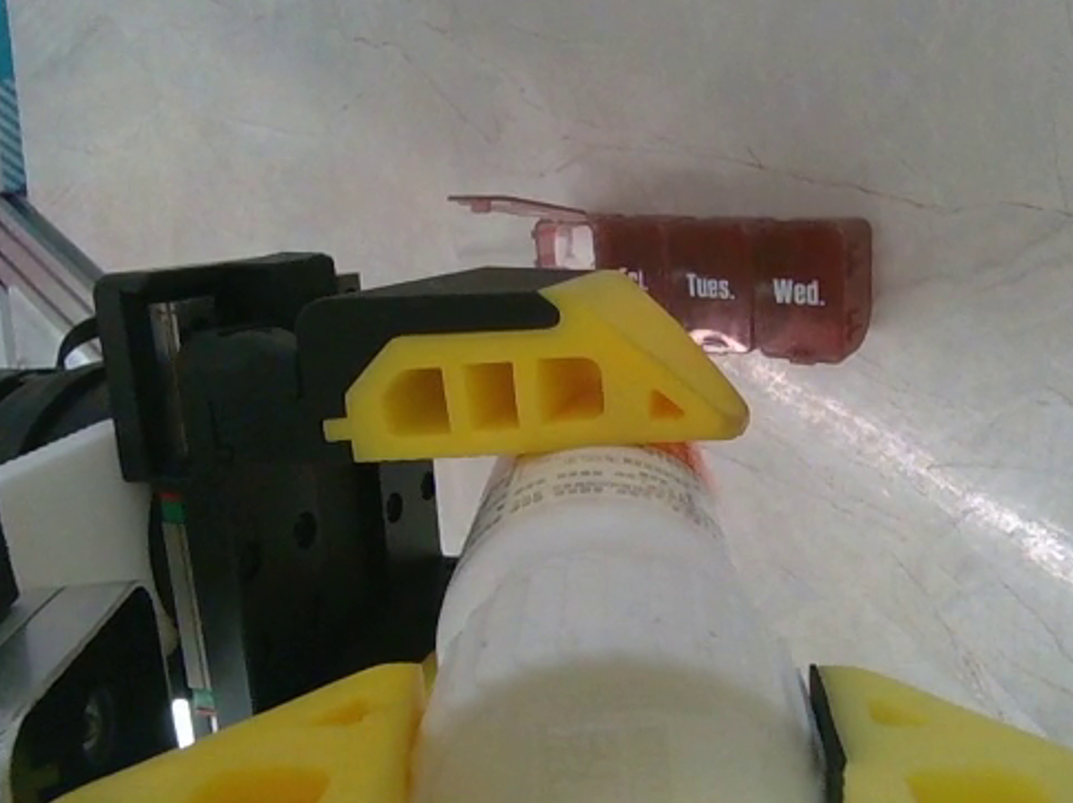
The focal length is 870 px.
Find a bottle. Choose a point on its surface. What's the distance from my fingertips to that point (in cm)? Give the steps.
Where the fingertips would meet: pixel (616, 718), depth: about 9.3 cm
Bottle: pixel (620, 751), depth: about 7.6 cm
Ahead = object depth - fingertip depth = 7.6 - 9.3 = -1.7 cm
Right of the fingertips: about 0.0 cm
Down from the fingertips: about -0.3 cm
Straight-line distance = sqrt(ahead^2 + right^2 + down^2) = sqrt((-1.7)^2 + 0.0^2 + (-0.3)^2) = 1.7 cm
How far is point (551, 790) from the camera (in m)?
0.077
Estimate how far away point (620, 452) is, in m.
0.132
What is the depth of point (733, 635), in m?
0.081
